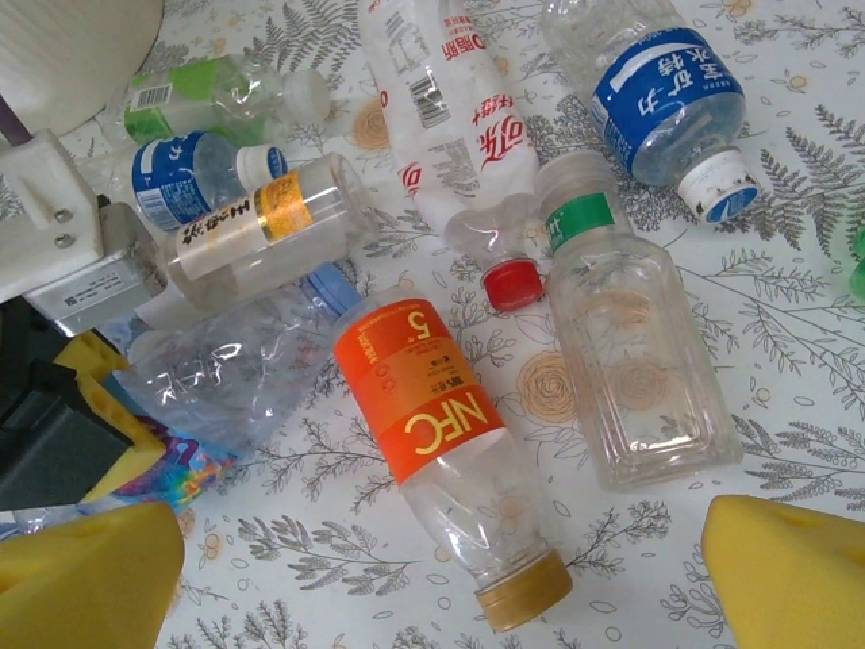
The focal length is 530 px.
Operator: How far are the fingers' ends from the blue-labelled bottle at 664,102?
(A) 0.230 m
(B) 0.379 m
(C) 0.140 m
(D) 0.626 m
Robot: A
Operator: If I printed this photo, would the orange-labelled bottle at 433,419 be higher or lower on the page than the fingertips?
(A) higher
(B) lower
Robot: A
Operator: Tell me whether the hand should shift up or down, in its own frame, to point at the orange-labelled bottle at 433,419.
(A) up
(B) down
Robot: B
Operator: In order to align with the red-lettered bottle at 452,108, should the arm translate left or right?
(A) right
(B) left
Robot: A
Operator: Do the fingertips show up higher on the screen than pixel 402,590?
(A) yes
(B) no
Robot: A
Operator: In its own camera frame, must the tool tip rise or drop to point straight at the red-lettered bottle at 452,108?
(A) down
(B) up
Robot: B
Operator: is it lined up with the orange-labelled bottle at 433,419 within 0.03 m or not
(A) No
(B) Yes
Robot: A
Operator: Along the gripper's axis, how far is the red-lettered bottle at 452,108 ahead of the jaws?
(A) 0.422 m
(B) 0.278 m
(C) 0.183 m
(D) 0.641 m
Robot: B
